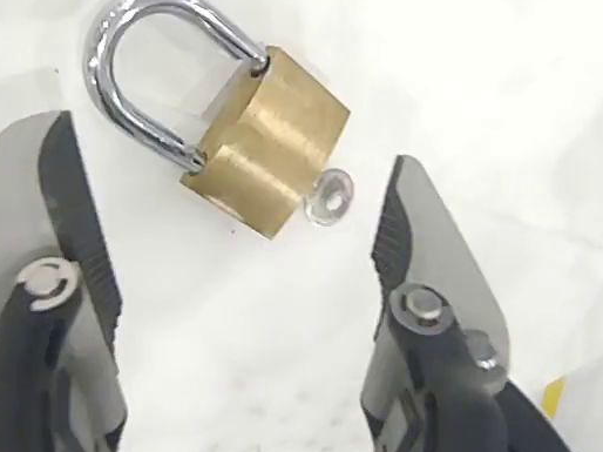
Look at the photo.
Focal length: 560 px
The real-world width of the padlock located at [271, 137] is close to 4.0 centimetres.
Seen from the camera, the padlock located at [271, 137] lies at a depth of 14.9 centimetres.
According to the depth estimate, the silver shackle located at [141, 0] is 13.4 centimetres from the camera.
